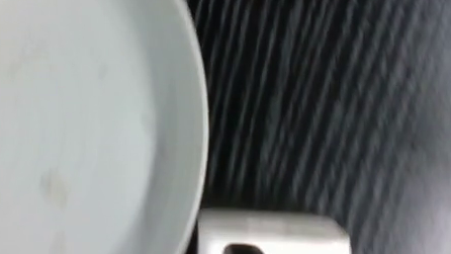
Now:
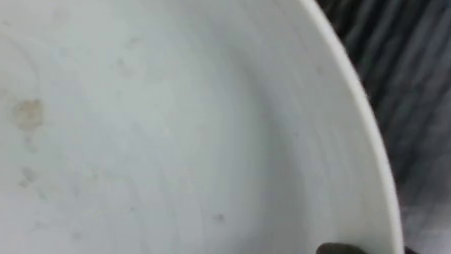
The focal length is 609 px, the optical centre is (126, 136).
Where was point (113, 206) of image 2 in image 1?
[54, 110]
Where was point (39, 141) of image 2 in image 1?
out of view
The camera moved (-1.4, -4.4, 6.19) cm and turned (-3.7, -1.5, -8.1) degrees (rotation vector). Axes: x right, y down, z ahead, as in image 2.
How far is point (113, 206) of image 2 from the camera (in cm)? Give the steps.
In image 1: (54, 110)
Lens distortion: small
With the camera's turn undone = (54, 110) rotated by (3.7, 1.5, 8.1) degrees = (77, 62)
Shift in y = 62 - 206 = -144 px
Pixels from centre = 62 - 136 = -74 px
Depth = (focal length * move down - pixels from centre * move ahead) / shift = (609 * (-4.4) - (-74) * 6.19) / (-144) = (-2679.6 - (-458.06)) / (-144) = -2221.54 / (-144) = 15.4 cm
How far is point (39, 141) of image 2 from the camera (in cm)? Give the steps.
In image 1: out of view, so can't triangulate
Estimated depth ≈ 15.2 cm
